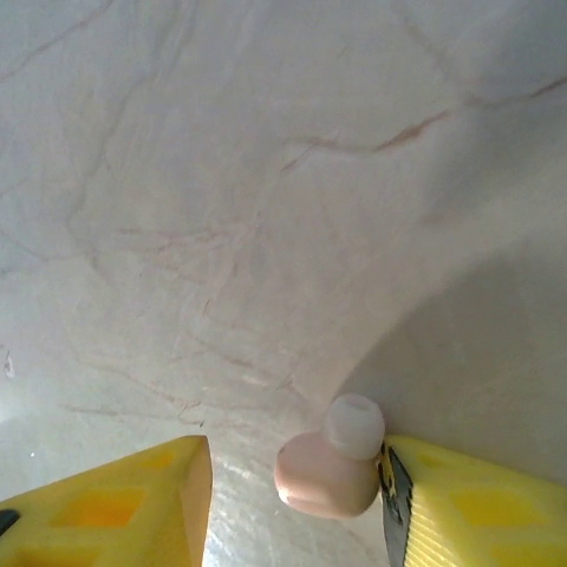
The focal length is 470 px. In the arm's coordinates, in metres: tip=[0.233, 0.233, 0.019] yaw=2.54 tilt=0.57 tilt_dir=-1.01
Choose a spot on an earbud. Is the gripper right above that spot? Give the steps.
Earbud: pixel (325, 469)
Going straight down, the gripper lands at: (296, 458)
Error right in the image ~ 0.006 m
Error up in the image ~ -0.001 m
Image right, in the arm's axes = (cos(yaw), sin(yaw)) = (cos(2.54), sin(2.54)) = (-0.824, 0.566)
Image up, in the arm's axes = (-sin(yaw), cos(yaw)) = (-0.566, -0.824)
Move = error right * image right + error up * image up = 0.006 * (-0.824, 0.566) + (-0.001) * (-0.566, -0.824) = (-0.004, 0.004) m
New position = tip + move = (0.233, 0.233) + (-0.004, 0.004) = (0.229, 0.237) m
Distance to move = sqrt((-0.004)**2 + 0.004**2) = 0.006 m
Lined up (within 0.02 m)? 0.006 < 0.02, so yes
